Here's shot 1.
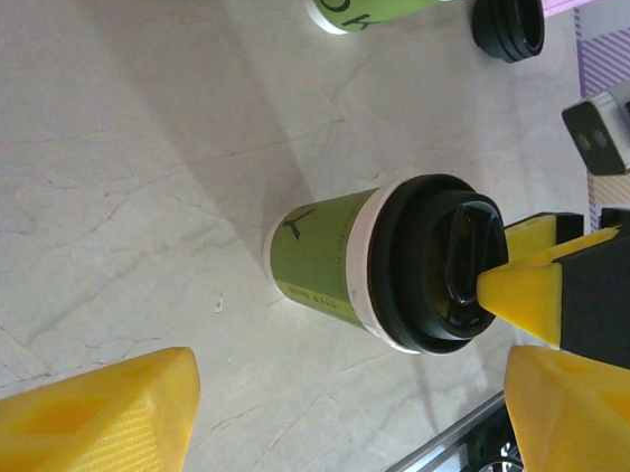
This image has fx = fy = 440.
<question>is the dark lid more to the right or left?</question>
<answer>right</answer>
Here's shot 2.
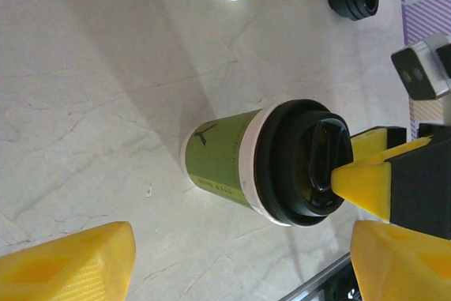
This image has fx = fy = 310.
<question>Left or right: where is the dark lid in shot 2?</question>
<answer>right</answer>
